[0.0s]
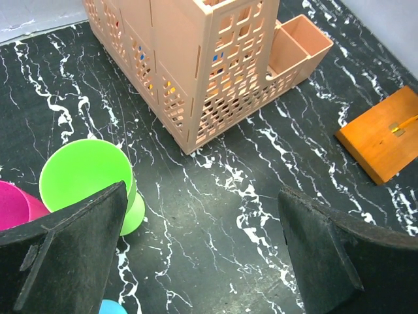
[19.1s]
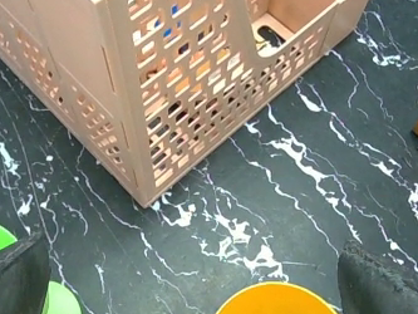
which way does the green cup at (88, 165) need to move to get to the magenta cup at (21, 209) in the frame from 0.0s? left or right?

left

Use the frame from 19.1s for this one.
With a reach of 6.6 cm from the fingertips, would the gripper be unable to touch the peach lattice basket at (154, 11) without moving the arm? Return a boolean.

true

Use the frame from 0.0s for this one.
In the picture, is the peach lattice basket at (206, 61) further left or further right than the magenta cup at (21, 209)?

right

